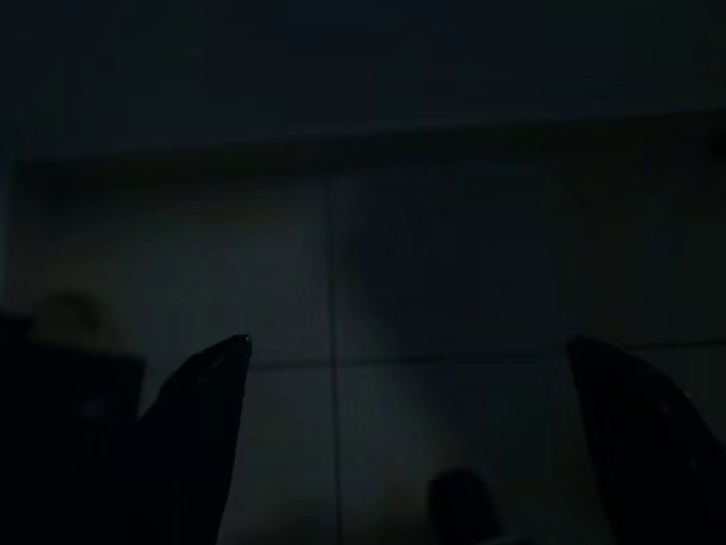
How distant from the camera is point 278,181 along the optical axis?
0.787 meters

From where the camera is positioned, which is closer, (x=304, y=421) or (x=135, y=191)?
(x=304, y=421)

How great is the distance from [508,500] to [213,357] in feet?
1.971

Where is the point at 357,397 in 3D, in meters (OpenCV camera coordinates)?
(-0.006, 0.152, 0.654)

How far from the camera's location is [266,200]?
2.569ft

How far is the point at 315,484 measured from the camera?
2.070 feet

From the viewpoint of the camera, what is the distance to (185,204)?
0.809m

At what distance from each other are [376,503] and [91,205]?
23.46 inches

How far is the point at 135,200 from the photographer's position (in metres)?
0.820

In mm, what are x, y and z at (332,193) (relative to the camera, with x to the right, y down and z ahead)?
(-42, -110, 763)

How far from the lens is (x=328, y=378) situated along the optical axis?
66.4 centimetres

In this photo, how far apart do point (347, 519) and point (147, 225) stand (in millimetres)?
502

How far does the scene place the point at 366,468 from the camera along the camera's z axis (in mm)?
631

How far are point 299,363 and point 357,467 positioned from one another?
0.145m

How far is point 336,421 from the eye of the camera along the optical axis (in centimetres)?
64.8

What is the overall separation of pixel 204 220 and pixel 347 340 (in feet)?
0.956

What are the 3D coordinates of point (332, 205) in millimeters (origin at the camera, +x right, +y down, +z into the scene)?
(-42, -93, 756)

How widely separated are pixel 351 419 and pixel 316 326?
0.413 ft

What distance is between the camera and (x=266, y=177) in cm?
79.3
